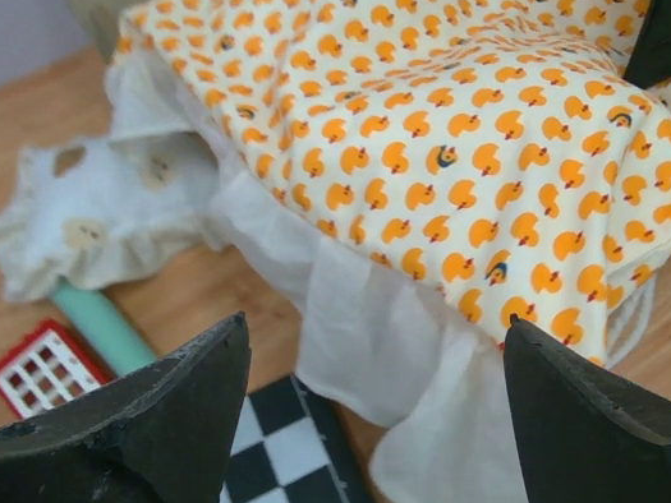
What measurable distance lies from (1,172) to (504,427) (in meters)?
0.585

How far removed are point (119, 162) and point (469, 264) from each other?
354 millimetres

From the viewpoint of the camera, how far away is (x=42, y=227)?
0.479 meters

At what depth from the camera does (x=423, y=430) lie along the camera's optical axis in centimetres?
24.7

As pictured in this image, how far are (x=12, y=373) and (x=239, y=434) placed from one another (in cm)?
19.8

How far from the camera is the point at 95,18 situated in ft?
1.727

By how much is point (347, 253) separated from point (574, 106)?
0.144m

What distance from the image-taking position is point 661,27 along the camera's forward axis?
0.337m

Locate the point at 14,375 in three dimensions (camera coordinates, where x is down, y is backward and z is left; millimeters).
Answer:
(99, -452, 252)

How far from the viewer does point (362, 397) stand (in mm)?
306

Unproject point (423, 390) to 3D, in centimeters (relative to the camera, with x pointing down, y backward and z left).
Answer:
(6.9, -27.2, -4.4)

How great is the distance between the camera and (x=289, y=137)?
0.332 meters

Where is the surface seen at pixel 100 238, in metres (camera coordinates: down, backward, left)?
(-0.011, -0.483, 0.197)

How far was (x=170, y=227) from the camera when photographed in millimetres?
495

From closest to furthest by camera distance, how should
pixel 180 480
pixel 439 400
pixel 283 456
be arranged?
pixel 180 480, pixel 439 400, pixel 283 456

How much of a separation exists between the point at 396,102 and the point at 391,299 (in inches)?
4.33

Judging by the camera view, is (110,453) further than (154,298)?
No

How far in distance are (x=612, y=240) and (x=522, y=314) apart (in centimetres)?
7.7

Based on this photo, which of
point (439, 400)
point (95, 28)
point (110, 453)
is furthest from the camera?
point (95, 28)

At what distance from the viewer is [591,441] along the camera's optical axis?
8.4 cm

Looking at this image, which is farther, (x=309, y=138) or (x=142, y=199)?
(x=142, y=199)

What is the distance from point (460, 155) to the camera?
0.280 metres

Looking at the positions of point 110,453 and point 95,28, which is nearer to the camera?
point 110,453
